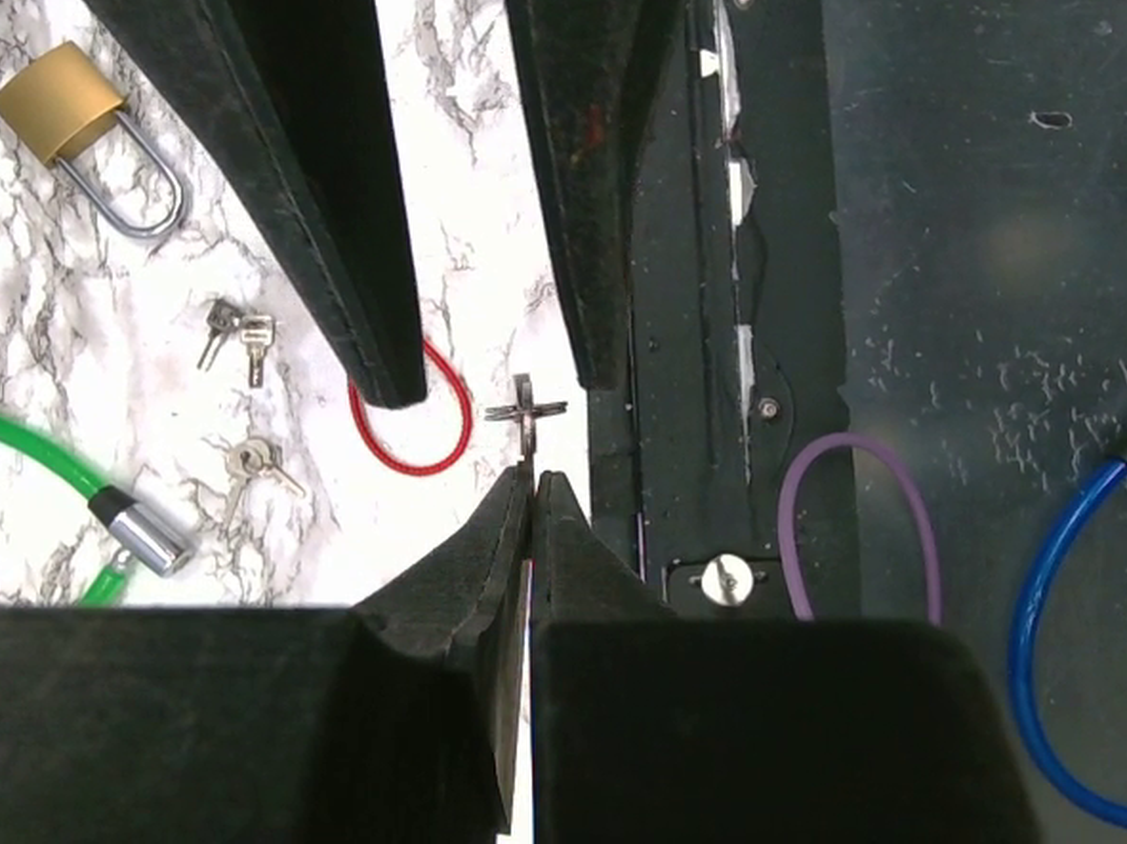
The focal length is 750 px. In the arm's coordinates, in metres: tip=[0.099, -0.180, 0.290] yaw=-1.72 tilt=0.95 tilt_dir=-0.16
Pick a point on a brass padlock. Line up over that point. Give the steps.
Brass padlock: at (60, 105)
Where the gripper would land: (547, 464)
Gap right in the image ≈ -0.267 m
Gap up in the image ≈ 0.195 m
Image right, in the arm's axes = (cos(yaw), sin(yaw)) = (cos(-1.72), sin(-1.72)) = (-0.149, -0.989)
Image up, in the arm's axes = (-sin(yaw), cos(yaw)) = (0.989, -0.149)
Move = gap right × image right + gap up × image up = -0.267 × (-0.149, -0.989) + 0.195 × (0.989, -0.149) = (0.233, 0.235) m
Goal = tip + move = (0.099, -0.180) + (0.233, 0.235) = (0.332, 0.055) m
Length of the move = √(0.233² + 0.235²) = 0.331 m
Lined up to begin with (within 0.02 m)? 0.331 ≥ 0.02, so no
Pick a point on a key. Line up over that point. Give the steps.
Key: at (222, 319)
Where the gripper would land: (547, 464)
Gap right in the image ≈ -0.184 m
Gap up in the image ≈ 0.082 m
Image right, in the arm's axes = (cos(yaw), sin(yaw)) = (cos(-1.72), sin(-1.72)) = (-0.149, -0.989)
Image up, in the arm's axes = (-sin(yaw), cos(yaw)) = (0.989, -0.149)
Move = gap right × image right + gap up × image up = -0.184 × (-0.149, -0.989) + 0.082 × (0.989, -0.149) = (0.109, 0.170) m
Goal = tip + move = (0.099, -0.180) + (0.109, 0.170) = (0.208, -0.010) m
Length of the move = √(0.109² + 0.170²) = 0.202 m
Lined up to begin with (within 0.02 m)? 0.202 ≥ 0.02, so no
